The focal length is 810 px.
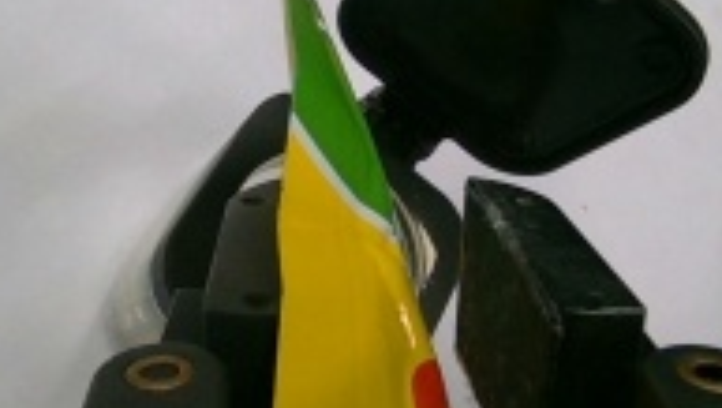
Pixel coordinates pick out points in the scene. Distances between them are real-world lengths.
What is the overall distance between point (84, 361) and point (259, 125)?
0.102m

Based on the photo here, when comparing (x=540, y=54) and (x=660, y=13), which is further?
(x=540, y=54)

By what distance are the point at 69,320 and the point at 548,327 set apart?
210 mm

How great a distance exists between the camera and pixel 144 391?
70 millimetres

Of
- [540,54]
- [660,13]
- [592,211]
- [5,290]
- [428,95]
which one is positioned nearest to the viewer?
[660,13]

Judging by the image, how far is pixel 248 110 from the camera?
0.307 meters

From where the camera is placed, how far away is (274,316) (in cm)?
8.4

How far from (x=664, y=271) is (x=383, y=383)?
0.336 metres

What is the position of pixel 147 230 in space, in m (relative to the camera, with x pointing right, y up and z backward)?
(-0.074, -0.009, -0.276)

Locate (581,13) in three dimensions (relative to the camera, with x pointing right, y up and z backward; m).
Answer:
(0.048, 0.041, -0.183)

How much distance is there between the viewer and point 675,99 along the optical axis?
0.188 meters

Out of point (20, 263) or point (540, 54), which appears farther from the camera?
point (20, 263)

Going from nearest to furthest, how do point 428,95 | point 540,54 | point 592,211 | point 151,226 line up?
point 540,54, point 428,95, point 151,226, point 592,211

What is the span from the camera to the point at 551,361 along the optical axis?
0.256 ft

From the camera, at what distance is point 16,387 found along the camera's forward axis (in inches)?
9.50

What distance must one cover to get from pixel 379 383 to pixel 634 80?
0.439ft

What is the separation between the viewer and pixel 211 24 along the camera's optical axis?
31.0cm

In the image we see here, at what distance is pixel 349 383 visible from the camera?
7.9 centimetres

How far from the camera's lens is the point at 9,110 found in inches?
10.40

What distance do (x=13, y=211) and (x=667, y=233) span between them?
291mm

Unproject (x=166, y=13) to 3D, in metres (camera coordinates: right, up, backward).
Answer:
(-0.073, 0.071, -0.302)

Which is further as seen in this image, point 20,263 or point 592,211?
point 592,211

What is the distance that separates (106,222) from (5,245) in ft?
0.110
